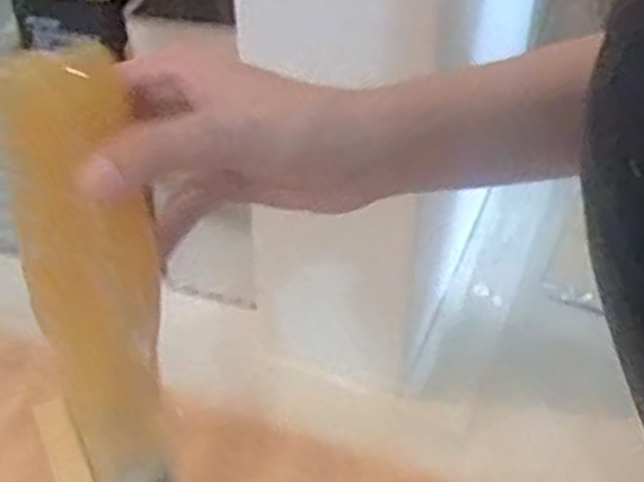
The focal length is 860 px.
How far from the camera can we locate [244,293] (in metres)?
0.66

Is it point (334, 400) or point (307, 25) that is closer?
point (307, 25)

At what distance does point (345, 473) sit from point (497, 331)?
181 mm

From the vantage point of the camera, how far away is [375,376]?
59.8 centimetres

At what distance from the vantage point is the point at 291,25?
1.464 feet

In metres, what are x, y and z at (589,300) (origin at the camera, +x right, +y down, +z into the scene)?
(0.204, 0.045, 0.669)

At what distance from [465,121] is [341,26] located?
144mm

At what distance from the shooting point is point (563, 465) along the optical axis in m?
0.61

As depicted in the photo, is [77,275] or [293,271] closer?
[77,275]

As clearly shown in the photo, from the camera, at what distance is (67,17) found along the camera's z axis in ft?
1.75

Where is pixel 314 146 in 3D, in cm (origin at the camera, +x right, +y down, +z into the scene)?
(-0.3, -3.5, 31.7)

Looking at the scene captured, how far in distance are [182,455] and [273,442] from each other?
0.06 metres

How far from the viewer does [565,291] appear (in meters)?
0.68

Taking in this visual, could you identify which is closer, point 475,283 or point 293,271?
point 293,271

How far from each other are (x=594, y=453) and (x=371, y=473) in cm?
17.0

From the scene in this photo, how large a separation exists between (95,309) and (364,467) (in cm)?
28.1

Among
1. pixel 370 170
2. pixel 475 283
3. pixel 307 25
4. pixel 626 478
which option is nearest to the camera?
pixel 370 170

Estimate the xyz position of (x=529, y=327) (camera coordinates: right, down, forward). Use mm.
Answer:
(156, 65, 657)

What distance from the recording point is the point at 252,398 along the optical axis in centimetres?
60.1

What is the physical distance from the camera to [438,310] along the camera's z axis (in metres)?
0.67

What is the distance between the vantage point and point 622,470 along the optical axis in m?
0.60

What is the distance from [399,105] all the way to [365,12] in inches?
5.50

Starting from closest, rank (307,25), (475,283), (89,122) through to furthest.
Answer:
(89,122) → (307,25) → (475,283)
